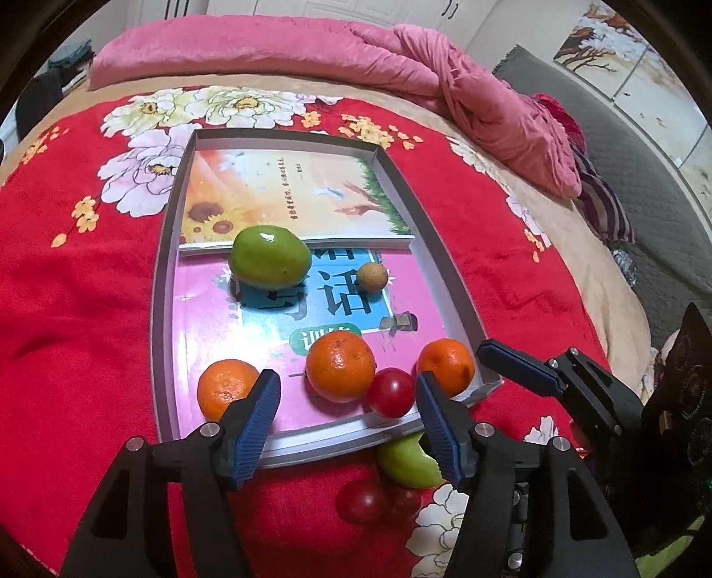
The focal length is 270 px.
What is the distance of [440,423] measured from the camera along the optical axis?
0.080 meters

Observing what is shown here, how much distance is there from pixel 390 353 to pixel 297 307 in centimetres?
7.4

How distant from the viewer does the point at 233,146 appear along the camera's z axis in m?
0.238

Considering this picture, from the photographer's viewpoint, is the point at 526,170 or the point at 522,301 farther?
the point at 526,170

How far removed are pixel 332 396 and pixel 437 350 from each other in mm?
75

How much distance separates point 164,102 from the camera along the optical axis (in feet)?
0.787

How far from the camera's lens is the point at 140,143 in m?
0.202

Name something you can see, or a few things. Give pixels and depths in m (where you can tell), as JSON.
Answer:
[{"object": "small brown fruit", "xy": [372, 276], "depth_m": 0.202}, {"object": "red tomato", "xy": [390, 392], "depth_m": 0.153}, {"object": "shallow grey tray", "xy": [165, 285], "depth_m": 0.148}, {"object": "pink quilt", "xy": [401, 67]}, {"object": "green fruit", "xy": [270, 257], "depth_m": 0.159}]

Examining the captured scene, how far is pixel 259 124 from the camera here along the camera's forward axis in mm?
281

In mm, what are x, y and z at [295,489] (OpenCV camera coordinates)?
(-32, 109, 133)

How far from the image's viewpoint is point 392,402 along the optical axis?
0.152m

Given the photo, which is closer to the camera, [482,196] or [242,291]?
[242,291]

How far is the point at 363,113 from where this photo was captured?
1.217ft

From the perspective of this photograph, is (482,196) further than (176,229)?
Yes

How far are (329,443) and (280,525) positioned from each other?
2.46 inches

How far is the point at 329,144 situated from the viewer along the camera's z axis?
282mm

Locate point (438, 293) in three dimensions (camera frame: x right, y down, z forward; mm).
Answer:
(79, -10, 239)

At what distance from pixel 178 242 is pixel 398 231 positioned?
18.9 cm
